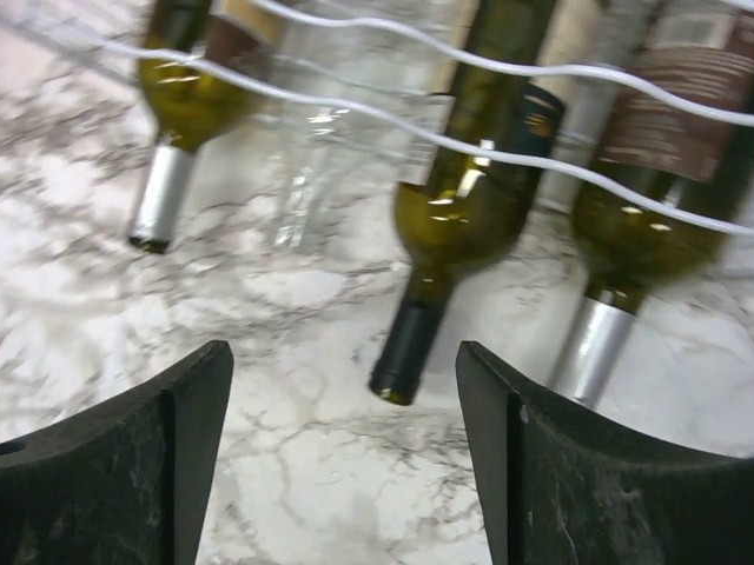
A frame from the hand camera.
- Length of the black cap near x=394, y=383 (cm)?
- Roughly 5.9 centimeters at its longest.
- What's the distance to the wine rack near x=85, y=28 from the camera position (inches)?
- The depth is 15.7 inches.
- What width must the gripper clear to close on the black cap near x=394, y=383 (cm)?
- Maybe 2.4 centimeters.
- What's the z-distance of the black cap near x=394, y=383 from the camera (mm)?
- Estimated at 286 millimeters.
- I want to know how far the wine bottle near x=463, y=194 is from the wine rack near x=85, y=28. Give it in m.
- 0.345 meters or so.
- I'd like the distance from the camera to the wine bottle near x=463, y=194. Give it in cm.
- Looks like 25.0 centimeters.
